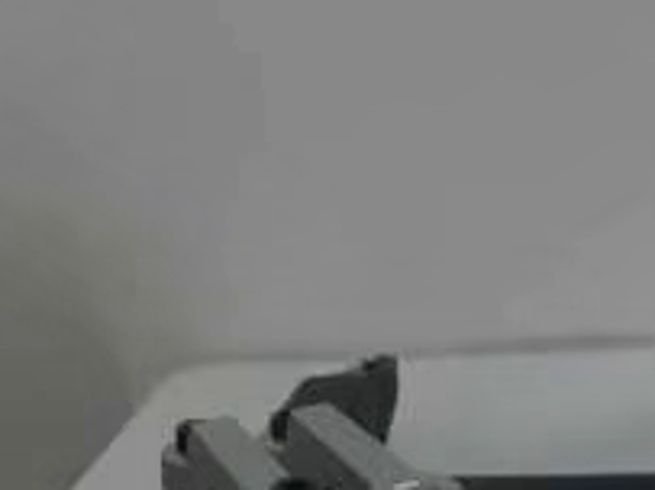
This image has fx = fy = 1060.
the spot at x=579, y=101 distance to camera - 65.2 centimeters.
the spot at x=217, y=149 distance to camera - 71.3 centimeters.
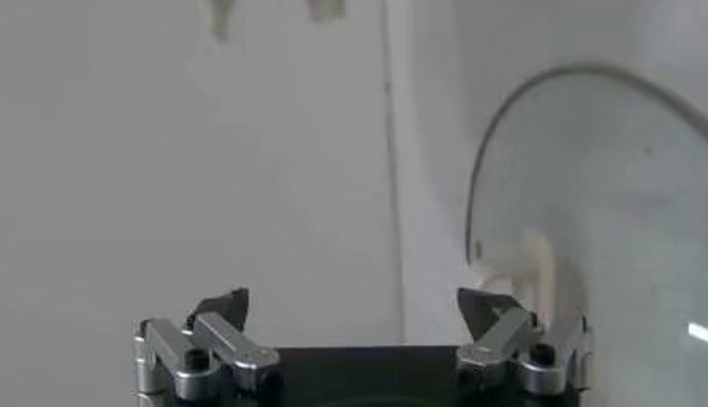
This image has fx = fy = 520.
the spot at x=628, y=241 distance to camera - 26.7 centimeters.
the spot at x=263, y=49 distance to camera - 59.1 centimeters.
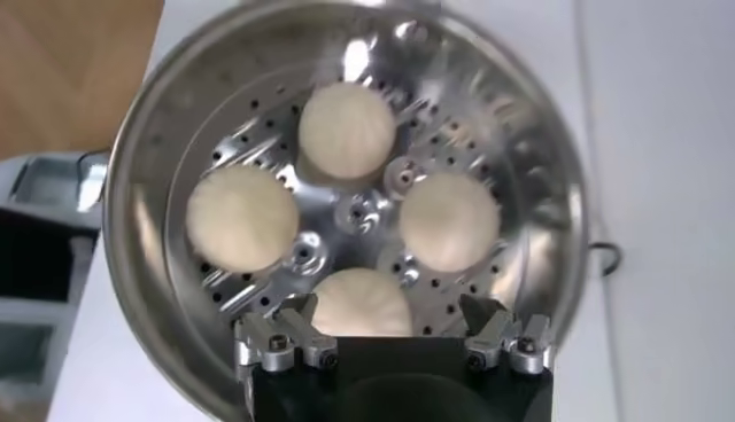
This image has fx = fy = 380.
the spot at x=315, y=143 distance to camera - 28.1 centimeters.
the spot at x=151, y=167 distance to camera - 24.6 centimeters.
